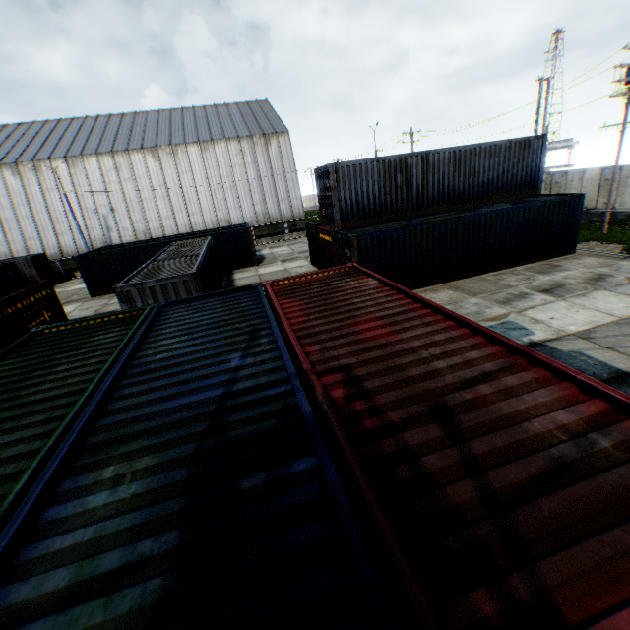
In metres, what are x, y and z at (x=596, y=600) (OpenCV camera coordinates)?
(1.47, 1.49, 1.65)

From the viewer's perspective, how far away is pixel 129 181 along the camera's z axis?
109ft

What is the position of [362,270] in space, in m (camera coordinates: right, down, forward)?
(1.20, -1.13, 7.93)

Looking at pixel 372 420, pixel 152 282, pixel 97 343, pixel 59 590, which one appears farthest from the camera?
pixel 152 282

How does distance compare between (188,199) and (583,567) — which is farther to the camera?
(188,199)

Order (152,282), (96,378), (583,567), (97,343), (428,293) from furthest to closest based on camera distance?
(428,293) → (152,282) → (97,343) → (96,378) → (583,567)

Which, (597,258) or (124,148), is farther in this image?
(124,148)

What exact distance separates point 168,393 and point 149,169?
37190 millimetres

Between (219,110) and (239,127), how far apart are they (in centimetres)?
729

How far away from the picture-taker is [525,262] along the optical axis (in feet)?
52.4

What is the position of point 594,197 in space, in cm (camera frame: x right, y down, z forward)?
(2035, -858, 2297)

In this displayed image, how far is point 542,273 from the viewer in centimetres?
1451

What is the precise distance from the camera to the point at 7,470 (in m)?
3.15

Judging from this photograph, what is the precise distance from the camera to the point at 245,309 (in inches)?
263

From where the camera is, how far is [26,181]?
31.2 meters

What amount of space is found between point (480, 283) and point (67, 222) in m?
38.5

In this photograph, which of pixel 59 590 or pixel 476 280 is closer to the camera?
pixel 59 590

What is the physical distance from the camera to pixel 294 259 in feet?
83.3

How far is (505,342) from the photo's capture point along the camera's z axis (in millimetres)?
3875

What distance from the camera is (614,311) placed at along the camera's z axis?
10.3m

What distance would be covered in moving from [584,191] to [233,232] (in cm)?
2643

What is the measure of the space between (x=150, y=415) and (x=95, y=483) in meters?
0.92

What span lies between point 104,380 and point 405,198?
15240mm
